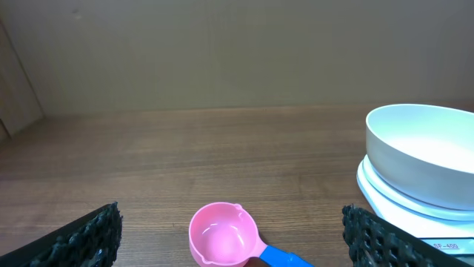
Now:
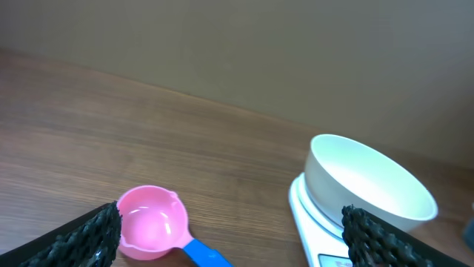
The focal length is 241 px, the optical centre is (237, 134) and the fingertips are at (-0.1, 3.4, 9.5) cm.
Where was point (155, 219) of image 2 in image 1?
[227, 233]
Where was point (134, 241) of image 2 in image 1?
[212, 257]
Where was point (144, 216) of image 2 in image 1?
[216, 232]
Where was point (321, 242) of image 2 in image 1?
[408, 225]
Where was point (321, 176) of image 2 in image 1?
[386, 152]
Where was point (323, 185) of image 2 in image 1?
[391, 162]
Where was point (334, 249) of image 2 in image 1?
[428, 230]
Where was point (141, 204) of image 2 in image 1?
[211, 221]
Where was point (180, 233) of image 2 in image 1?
[253, 243]
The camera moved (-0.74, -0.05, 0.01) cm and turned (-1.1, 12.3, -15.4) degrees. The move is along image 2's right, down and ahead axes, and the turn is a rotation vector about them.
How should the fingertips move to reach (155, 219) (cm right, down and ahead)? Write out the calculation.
In image 1: (227, 233)
Lens distortion: small
Corrected for the turn = (227, 233) rotated by (1.1, -12.3, 15.4) degrees = (148, 218)
Shift in x = 148 - 155 = -7 px, too small to triangulate
Depth ≈ 27.0 cm
Right of the camera = (x - centre x) · depth / focal length = (155 - 237) · 27.0 / 241 = -9.2 cm
Down from the camera = (y - centre y) · depth / focal length = (219 - 134) · 27.0 / 241 = 9.5 cm
Offset = (right, down, depth) - fingertips = (-9.2, 9.5, 27.0) - (-0.1, 3.4, 9.5) = (-9.1, 6.1, 17.5) cm
If I closed now, would that point be between the fingertips? no
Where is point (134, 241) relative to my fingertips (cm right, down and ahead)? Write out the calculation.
In image 1: (212, 257)
Lens distortion: small
Corrected for the turn = (212, 257) rotated by (1.1, -12.3, 15.4) degrees = (125, 240)
Shift in x = 125 - 134 = -9 px, too small to triangulate
Depth ≈ 24.7 cm
Right of the camera ≈ -10.7 cm
Down from the camera ≈ 11.1 cm
Offset = (right, down, depth) - fingertips = (-10.7, 11.1, 24.7) - (-0.1, 3.4, 9.5) = (-10.6, 7.7, 15.2) cm
If I closed now, would that point be between the fingertips? no
